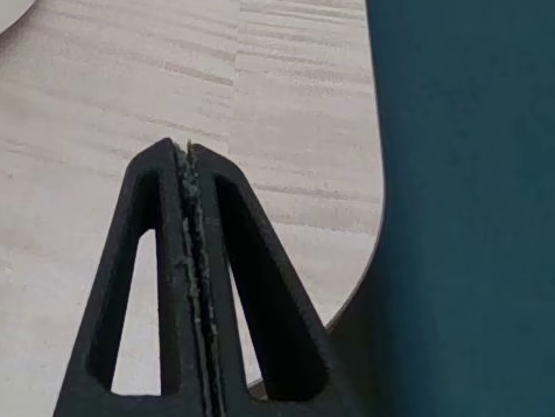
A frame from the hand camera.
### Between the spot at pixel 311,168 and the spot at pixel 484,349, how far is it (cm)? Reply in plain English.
approx 31.8cm

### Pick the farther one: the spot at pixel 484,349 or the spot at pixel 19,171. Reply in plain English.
The spot at pixel 484,349, I'd say.

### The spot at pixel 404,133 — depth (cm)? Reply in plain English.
Somewhere near 71.7cm.

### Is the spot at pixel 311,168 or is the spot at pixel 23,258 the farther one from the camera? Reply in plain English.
It's the spot at pixel 311,168.

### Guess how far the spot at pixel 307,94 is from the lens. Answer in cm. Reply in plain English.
Around 34.4cm.

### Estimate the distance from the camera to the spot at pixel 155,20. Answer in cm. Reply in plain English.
Somewhere near 35.8cm.

